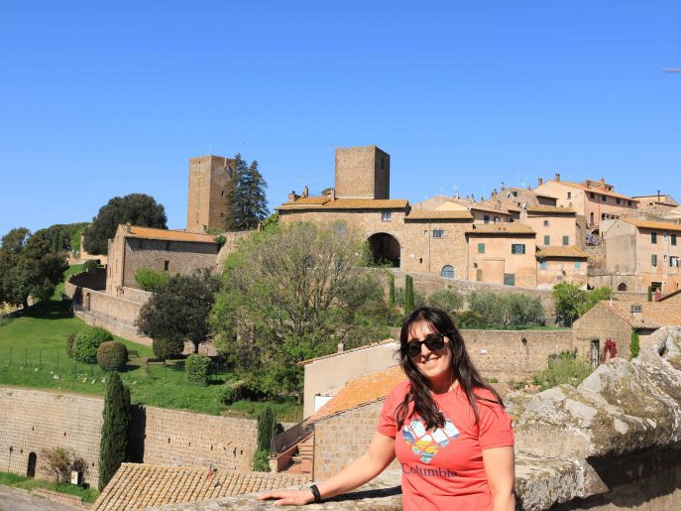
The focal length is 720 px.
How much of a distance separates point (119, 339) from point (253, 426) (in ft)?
75.4

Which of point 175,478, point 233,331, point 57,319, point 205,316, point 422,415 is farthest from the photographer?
point 57,319

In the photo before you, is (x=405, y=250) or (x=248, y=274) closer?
(x=248, y=274)

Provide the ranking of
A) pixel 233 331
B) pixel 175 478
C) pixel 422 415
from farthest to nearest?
pixel 233 331 → pixel 175 478 → pixel 422 415

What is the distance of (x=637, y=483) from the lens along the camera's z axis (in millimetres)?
3596

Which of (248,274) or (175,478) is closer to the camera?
(175,478)

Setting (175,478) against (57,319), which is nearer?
(175,478)

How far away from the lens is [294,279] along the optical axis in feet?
109

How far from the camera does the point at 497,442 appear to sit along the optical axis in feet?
8.27

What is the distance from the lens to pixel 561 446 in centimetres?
322

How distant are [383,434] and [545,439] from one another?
859 millimetres

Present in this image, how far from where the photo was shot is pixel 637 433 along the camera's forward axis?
3339mm

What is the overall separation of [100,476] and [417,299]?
77.5 ft

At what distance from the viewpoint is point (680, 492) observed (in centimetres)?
396

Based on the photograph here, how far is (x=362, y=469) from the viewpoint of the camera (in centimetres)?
287

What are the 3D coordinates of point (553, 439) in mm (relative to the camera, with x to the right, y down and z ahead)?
(965, 830, 3240)

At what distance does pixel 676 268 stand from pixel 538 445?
5474 centimetres

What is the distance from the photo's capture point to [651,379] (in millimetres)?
3783

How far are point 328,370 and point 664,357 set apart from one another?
62.8 ft

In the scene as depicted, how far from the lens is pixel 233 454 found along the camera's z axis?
1036 inches

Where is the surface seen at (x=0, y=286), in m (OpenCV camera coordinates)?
(-24.84, 2.25, 52.56)

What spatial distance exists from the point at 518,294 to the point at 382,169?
2085cm

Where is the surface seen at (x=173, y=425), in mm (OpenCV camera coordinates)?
(-6562, 6680, 28307)
